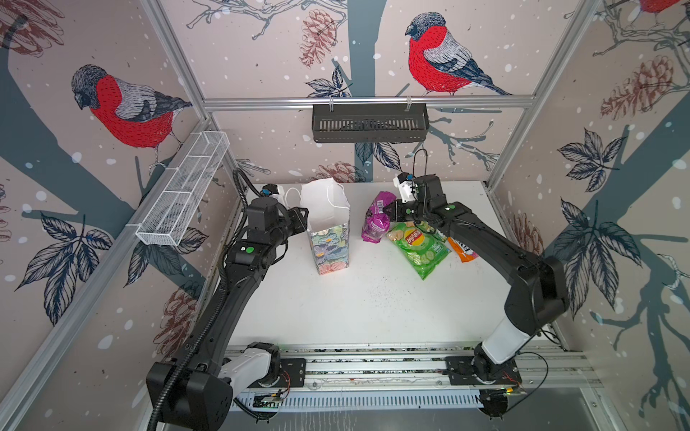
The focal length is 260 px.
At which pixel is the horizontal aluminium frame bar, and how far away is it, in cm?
(208, 100), 94.6 cm
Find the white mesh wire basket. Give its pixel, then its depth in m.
(165, 222), 0.715 m
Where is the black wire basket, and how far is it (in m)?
(346, 123), 1.080 m
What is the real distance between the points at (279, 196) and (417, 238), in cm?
53.8
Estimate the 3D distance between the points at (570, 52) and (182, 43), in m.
1.196
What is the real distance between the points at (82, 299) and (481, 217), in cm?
124.8
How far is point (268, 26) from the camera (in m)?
0.794
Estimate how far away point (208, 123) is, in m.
0.971
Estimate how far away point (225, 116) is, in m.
1.003
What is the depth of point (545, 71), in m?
0.866
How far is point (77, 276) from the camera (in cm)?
54.2
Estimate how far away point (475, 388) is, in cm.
72.5
